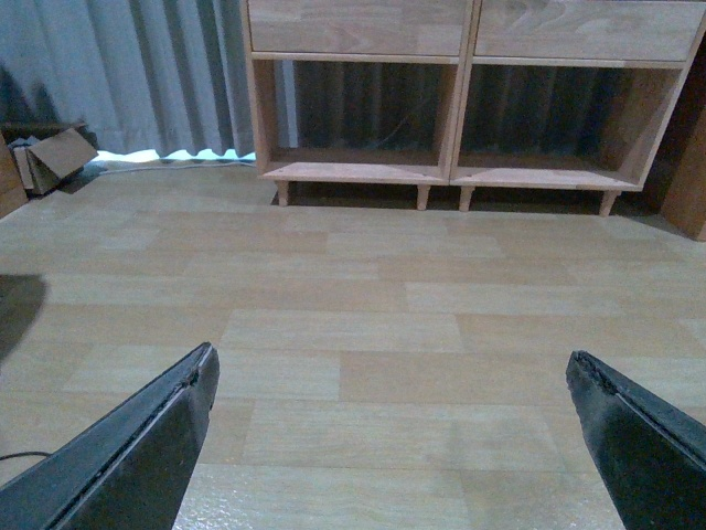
| range to the surface at (380, 284) | 1050 mm. |
| range to the pale plank floor at pixel (364, 310) | 966 mm. |
| range to the surface at (551, 510) | 602 mm. |
